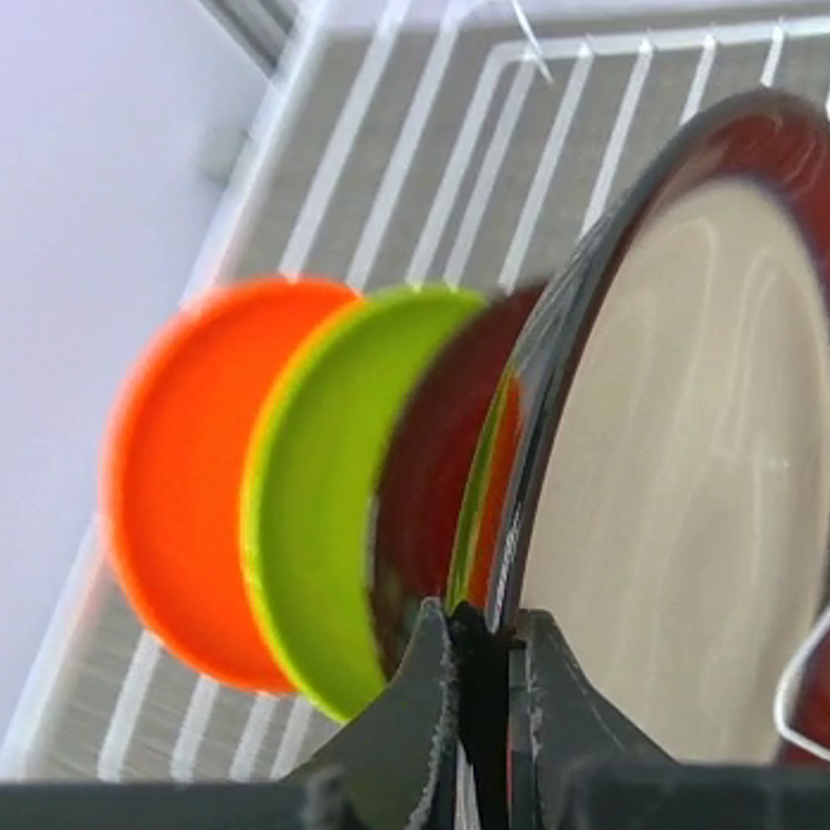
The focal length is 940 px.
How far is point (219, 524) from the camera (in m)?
0.32
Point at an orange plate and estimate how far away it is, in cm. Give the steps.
Pixel: (186, 488)
Edges: (182, 660), (246, 283)
Apparent size = √((246 − 182)² + (660 − 283)²) = 382 px
Actual size ≈ 12.9 cm
Distance from the camera = focal length × actual size ÷ apparent size = 940 × 12.9 ÷ 382 = 31.7 cm
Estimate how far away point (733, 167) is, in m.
0.19
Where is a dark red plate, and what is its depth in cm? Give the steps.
Pixel: (434, 467)
Edges: (377, 637), (486, 308)
Apparent size = √((486 − 377)² + (637 − 308)²) = 347 px
Actual size ≈ 9.4 cm
Distance from the camera = focal length × actual size ÷ apparent size = 940 × 9.4 ÷ 347 = 25.5 cm
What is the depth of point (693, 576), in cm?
21.2
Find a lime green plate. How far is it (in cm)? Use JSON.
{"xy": [329, 488], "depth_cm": 27.8}
